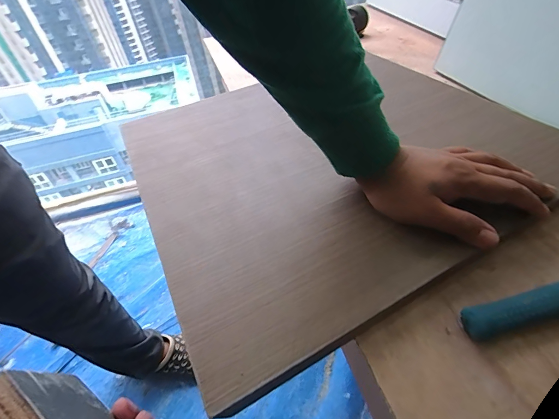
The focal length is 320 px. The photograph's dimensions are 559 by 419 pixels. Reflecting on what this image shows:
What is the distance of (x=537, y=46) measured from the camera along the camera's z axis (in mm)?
683

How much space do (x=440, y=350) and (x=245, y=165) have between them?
0.274m

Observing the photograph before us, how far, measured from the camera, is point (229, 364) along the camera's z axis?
0.741 feet

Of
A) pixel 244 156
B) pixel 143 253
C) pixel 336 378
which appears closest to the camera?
pixel 244 156

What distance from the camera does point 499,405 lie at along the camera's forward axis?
20.8 cm

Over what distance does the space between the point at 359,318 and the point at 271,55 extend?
0.210m

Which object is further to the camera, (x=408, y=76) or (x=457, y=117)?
(x=408, y=76)

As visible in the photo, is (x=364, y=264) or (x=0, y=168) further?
(x=0, y=168)

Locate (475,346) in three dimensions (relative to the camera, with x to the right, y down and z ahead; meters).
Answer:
(0.143, 0.099, 0.234)

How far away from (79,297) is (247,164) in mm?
403

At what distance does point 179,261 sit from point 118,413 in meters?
0.115

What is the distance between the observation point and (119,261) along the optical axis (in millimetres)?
1130

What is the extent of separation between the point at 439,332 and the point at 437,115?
0.307 metres

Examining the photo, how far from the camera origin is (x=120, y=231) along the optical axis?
1.225 meters

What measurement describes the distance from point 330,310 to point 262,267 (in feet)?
0.226

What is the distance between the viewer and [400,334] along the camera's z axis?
9.72 inches

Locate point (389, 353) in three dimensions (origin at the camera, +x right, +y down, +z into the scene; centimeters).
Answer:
(8.1, 10.6, 23.8)

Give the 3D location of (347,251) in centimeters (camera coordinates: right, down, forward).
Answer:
(6.0, 3.7, 28.6)

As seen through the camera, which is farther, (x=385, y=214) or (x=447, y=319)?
(x=385, y=214)

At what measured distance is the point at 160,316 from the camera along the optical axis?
964 millimetres

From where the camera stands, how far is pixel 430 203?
26.7 cm

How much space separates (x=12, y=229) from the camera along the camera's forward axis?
1.441 ft

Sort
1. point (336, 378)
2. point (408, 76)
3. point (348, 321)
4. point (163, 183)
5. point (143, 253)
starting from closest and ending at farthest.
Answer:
1. point (348, 321)
2. point (163, 183)
3. point (408, 76)
4. point (336, 378)
5. point (143, 253)
